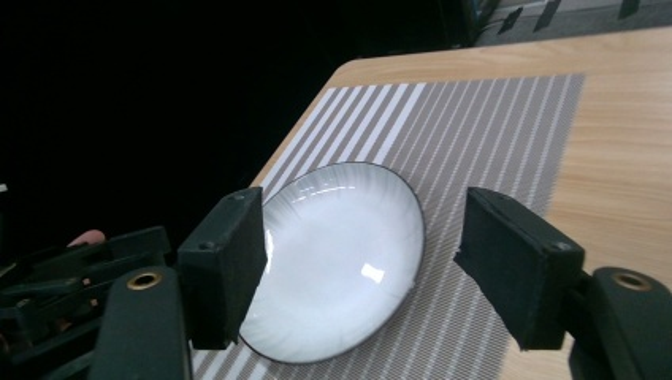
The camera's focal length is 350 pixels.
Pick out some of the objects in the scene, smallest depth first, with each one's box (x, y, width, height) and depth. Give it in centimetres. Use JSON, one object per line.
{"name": "gray striped placemat", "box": [193, 74, 390, 306], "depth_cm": 29.8}
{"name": "white oval plate", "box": [241, 163, 184, 201], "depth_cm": 30.4}

